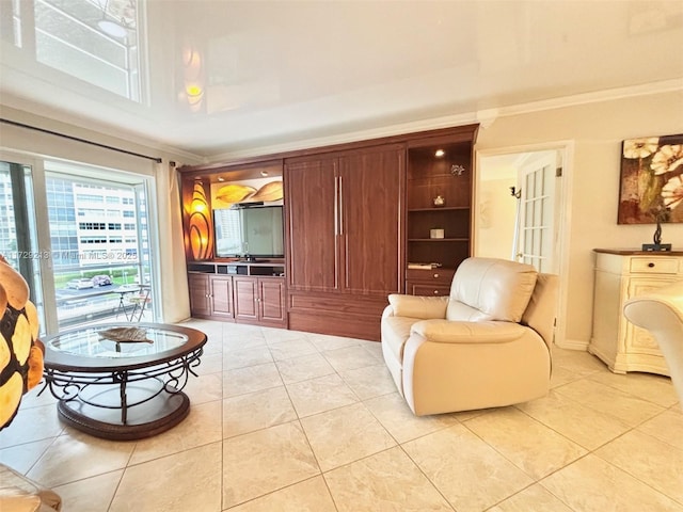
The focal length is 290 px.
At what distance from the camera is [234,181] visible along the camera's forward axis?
13.9 feet

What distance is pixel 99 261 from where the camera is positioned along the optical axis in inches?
132

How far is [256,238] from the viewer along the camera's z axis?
3943 millimetres

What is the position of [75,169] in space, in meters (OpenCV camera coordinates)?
(-2.80, -0.92, 3.08)

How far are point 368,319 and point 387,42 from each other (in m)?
2.43

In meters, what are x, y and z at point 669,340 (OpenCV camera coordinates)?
(1.20, 0.31, 1.07)

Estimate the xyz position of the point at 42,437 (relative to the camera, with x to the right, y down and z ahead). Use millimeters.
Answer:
(-1686, 1025, 1646)

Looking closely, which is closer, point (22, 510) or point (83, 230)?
point (22, 510)

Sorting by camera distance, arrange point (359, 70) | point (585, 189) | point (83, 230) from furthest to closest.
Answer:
1. point (83, 230)
2. point (585, 189)
3. point (359, 70)

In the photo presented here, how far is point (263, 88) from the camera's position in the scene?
238 centimetres

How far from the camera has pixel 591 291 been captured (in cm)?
272

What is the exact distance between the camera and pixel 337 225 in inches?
127

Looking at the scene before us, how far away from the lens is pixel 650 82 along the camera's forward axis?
7.88 ft

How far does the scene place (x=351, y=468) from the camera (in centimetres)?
141

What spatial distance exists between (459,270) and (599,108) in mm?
1903

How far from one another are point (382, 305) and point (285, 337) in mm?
1158

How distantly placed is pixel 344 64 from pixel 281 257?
2415mm

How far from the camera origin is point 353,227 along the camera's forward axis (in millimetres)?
3152

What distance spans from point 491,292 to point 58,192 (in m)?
4.12

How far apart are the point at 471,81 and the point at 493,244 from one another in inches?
148

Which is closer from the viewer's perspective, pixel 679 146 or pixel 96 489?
pixel 96 489

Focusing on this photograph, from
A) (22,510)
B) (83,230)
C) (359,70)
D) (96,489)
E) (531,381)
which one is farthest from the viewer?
(83,230)

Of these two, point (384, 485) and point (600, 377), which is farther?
point (600, 377)
